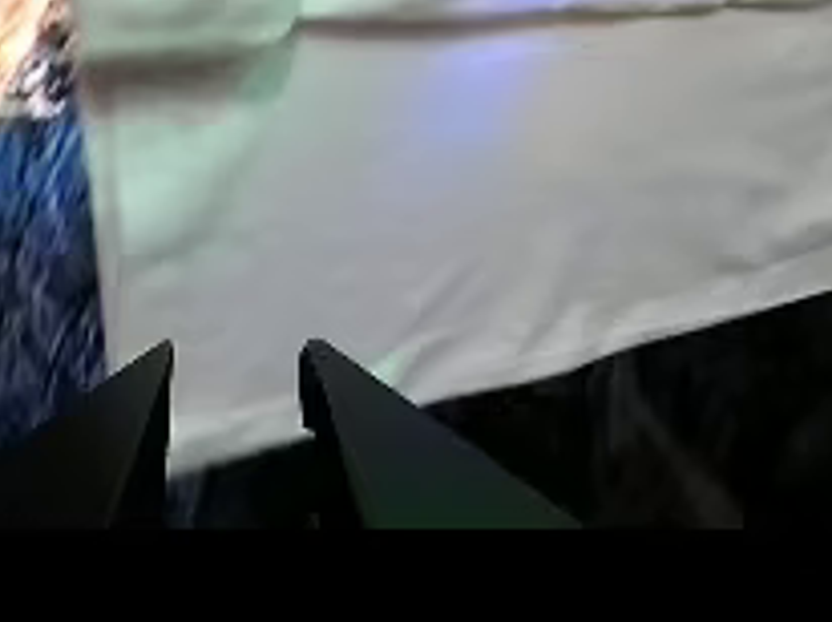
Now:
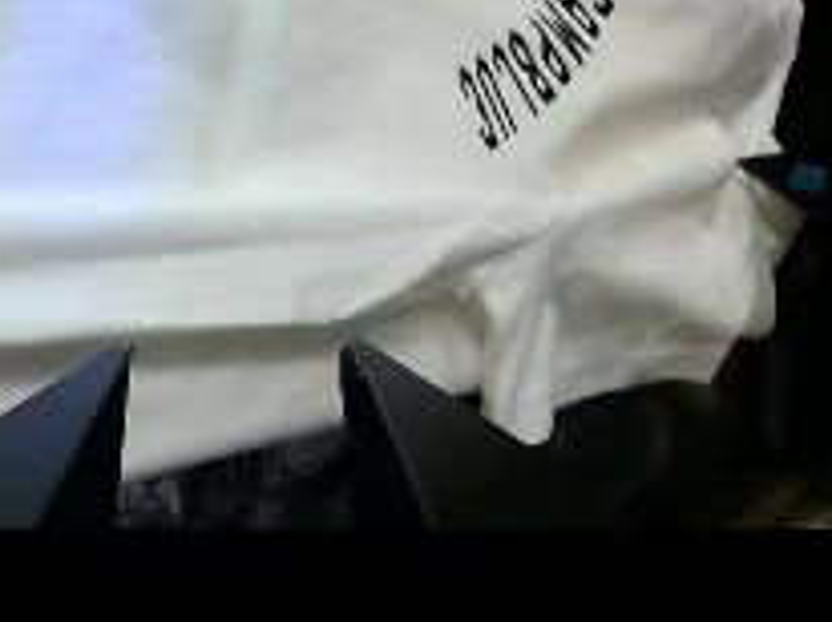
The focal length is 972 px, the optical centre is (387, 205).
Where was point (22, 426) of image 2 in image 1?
on the gripper
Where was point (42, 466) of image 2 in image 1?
on the gripper
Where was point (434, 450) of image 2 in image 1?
on the gripper
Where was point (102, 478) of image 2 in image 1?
on the gripper
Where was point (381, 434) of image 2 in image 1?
on the gripper
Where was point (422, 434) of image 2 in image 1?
on the gripper
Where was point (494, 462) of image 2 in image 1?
on the gripper
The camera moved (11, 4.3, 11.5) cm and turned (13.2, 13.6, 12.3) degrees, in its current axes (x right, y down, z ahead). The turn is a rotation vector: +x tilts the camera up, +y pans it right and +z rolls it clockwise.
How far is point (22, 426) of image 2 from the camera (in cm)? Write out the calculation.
Same point in image 1: it moves with the camera, so can't triangulate
Estimated depth ≈ 12.1 cm
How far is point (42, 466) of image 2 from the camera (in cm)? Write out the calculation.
Same point in image 1: it moves with the camera, so can't triangulate
Estimated depth ≈ 11.2 cm
